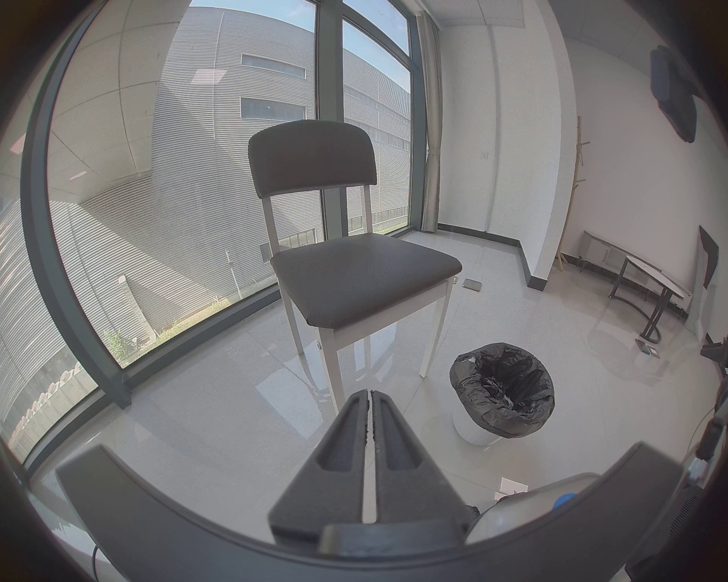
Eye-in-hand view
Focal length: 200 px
point column 450, row 161 or point column 374, row 347 farther away - Point column 450, row 161.
point column 450, row 161 ↔ point column 407, row 202 distance - 81.2 cm.
estimated depth of point column 232, row 193 - 79.4 cm.
straight-line distance point column 309, row 198 to point column 374, row 347 - 100.8 cm.
depth to point column 407, row 202 - 231.2 cm.
nearer the camera, point column 309, row 198 or point column 280, row 395 - Point column 280, row 395.
true distance point column 280, row 395 to point column 333, row 345 - 45.0 cm.
